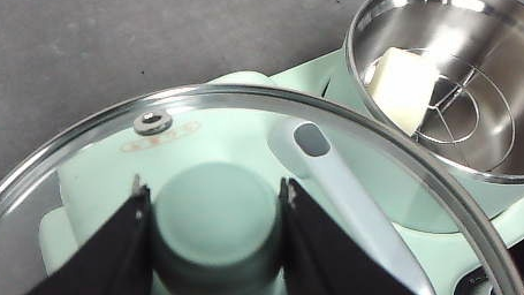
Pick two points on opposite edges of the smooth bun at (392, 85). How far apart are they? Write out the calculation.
Physical size: about 4.0 cm
Edges: (370, 78), (429, 98)
Apparent size = sqrt((429 - 370)^2 + (98 - 78)^2) = 62 px
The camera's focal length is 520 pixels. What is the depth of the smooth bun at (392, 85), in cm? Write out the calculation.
Distance = focal length * physical size / apparent size = 520 * 4.0 / 62 = 33.5 cm
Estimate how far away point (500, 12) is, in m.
0.376
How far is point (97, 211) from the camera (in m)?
0.171
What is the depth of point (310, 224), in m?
0.097
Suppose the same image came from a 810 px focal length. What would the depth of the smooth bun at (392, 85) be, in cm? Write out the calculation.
Distance = focal length * physical size / apparent size = 810 * 4.0 / 62 = 52.3 cm
